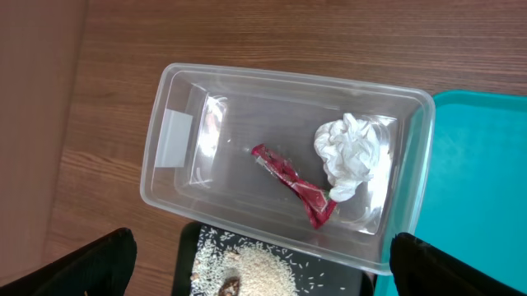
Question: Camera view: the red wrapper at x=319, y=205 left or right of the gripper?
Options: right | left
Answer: right

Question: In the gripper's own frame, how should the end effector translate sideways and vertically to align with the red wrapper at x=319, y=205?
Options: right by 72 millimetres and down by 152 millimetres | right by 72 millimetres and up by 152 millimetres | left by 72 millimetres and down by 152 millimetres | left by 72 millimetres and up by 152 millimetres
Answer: right by 72 millimetres and down by 152 millimetres

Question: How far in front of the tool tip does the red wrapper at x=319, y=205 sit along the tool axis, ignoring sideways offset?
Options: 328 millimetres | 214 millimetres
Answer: 214 millimetres

